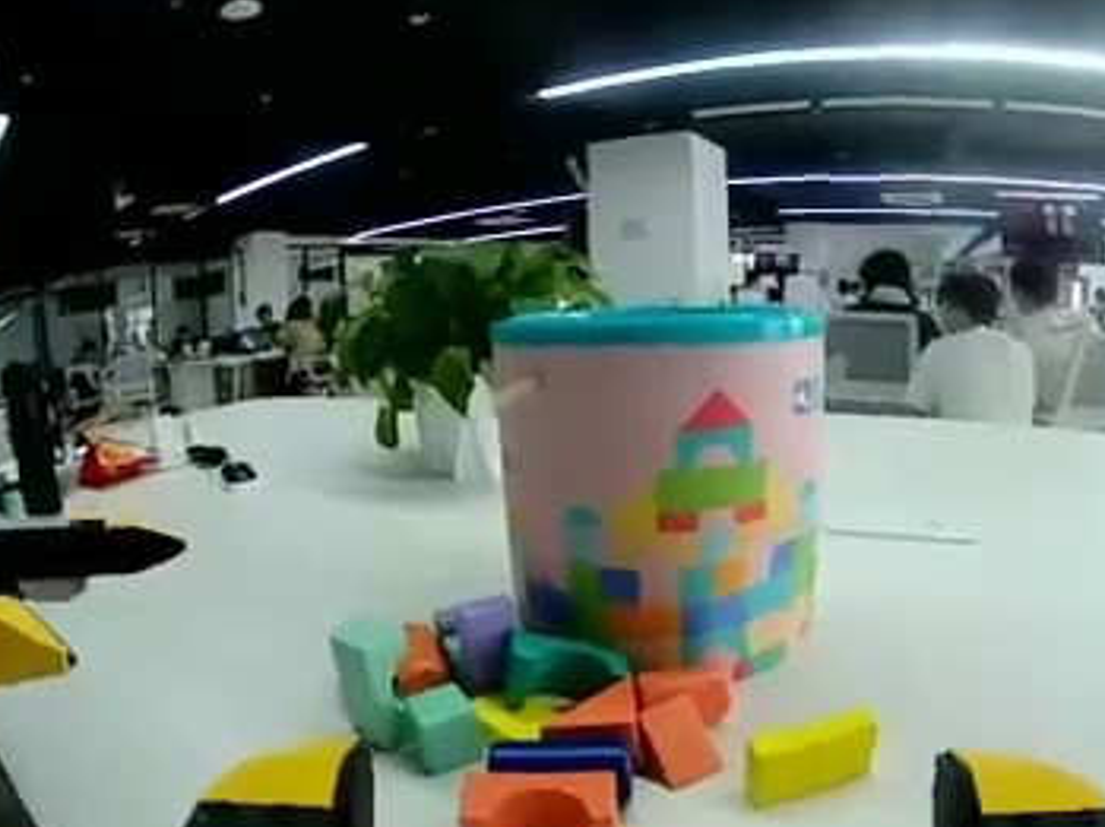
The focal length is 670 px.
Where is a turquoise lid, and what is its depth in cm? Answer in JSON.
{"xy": [615, 324], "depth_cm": 30.8}
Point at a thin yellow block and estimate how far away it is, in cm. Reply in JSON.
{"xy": [812, 758], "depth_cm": 25.5}
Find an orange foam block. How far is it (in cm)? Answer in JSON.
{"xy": [419, 673], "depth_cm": 32.8}
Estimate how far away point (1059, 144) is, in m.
4.45
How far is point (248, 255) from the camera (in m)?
5.46
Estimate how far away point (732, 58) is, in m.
3.64
